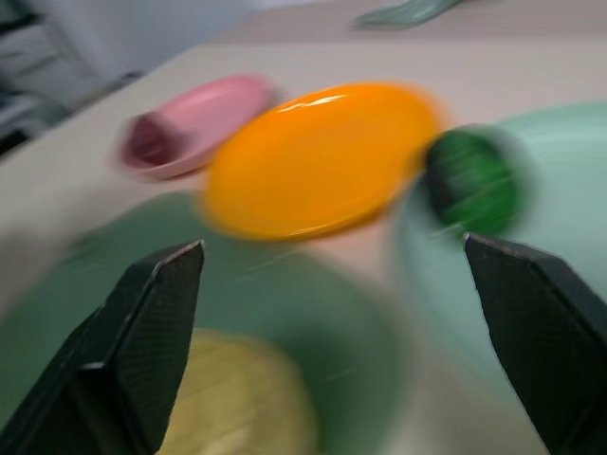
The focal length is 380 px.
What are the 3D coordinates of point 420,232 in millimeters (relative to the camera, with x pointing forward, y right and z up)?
(215, 70, -3)

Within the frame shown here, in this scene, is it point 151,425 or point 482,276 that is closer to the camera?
point 151,425

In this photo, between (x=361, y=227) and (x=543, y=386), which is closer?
(x=543, y=386)

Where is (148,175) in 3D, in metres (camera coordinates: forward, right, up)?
(0.394, -0.159, 0.055)

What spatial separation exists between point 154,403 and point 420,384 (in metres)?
0.132

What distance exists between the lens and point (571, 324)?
0.061 metres

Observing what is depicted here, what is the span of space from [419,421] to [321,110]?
0.976ft

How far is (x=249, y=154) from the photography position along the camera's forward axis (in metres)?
0.364

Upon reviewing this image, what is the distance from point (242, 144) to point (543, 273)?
1.076 ft

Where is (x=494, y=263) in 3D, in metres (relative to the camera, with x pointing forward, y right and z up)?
(0.085, 0.045, -0.008)

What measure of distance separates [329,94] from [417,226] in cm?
20.7

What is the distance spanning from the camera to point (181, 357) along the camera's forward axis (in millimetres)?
81

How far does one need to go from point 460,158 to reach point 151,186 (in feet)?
1.061

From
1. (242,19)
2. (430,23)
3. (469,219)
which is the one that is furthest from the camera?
(242,19)

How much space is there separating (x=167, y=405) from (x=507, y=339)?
0.072 m

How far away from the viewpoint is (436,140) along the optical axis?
20.0 cm

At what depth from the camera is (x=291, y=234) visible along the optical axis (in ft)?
0.815

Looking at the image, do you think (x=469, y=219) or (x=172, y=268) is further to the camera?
(x=469, y=219)

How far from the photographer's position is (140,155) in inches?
15.57

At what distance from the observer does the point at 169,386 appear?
0.241 ft

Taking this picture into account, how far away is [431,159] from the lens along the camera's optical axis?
0.196 meters

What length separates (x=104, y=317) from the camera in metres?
0.062

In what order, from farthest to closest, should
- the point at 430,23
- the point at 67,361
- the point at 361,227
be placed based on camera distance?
the point at 430,23 → the point at 361,227 → the point at 67,361
